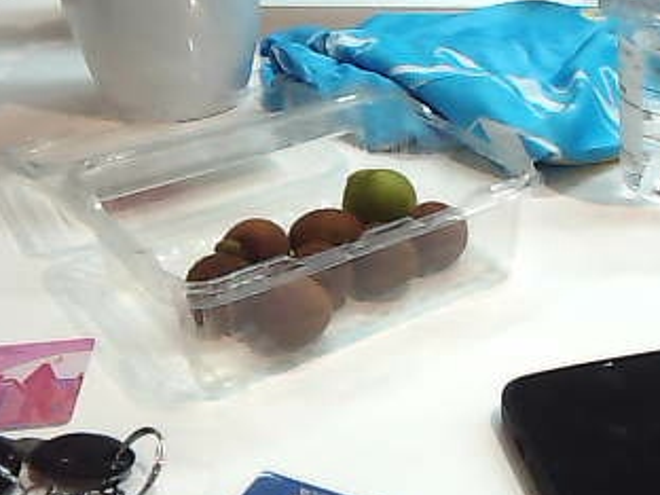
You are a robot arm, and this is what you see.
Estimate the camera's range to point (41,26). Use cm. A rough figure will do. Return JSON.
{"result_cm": 81}
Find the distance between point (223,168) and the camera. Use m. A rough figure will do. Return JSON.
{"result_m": 0.52}
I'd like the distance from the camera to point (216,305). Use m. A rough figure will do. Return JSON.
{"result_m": 0.35}
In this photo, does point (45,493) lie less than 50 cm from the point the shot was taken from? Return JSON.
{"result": true}
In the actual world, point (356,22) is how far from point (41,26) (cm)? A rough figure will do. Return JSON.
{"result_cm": 25}
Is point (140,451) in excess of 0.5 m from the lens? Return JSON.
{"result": false}
